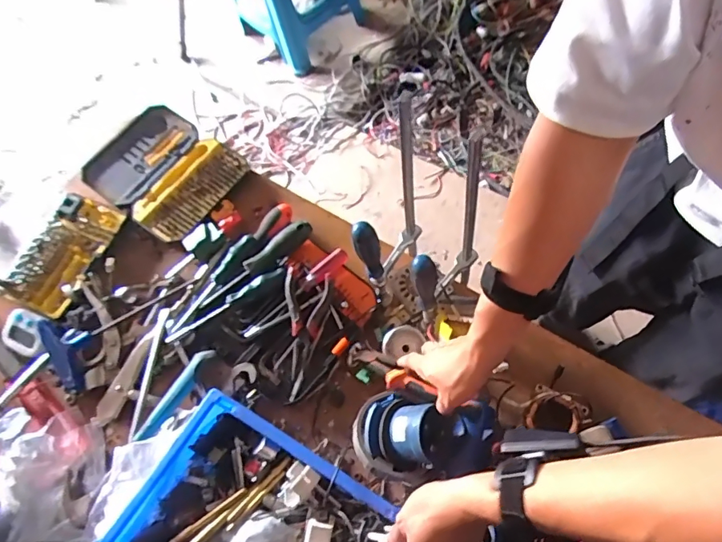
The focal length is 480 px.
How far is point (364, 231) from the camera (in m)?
0.582
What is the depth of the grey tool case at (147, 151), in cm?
79.8
